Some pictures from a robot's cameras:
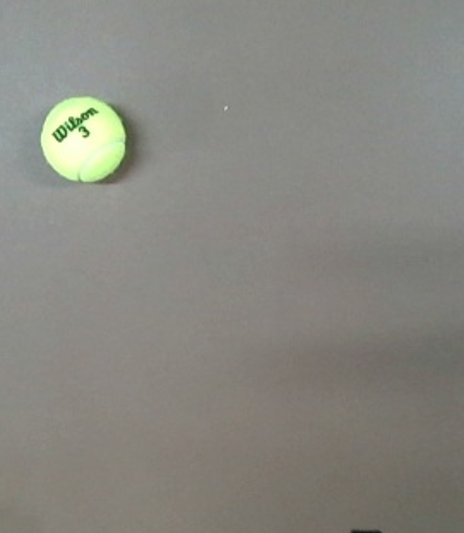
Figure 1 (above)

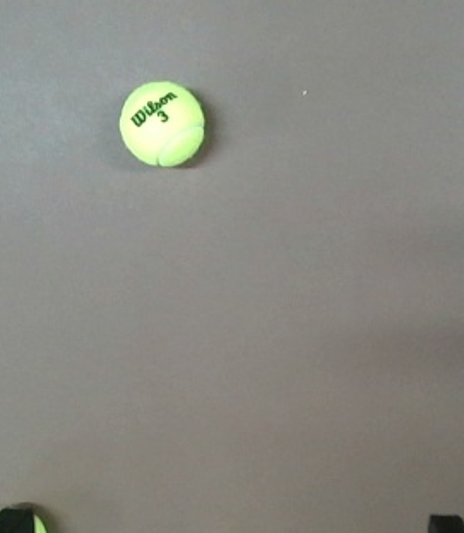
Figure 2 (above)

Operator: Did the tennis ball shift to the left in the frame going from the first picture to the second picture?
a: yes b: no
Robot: b
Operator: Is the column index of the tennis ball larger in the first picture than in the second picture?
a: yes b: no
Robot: b
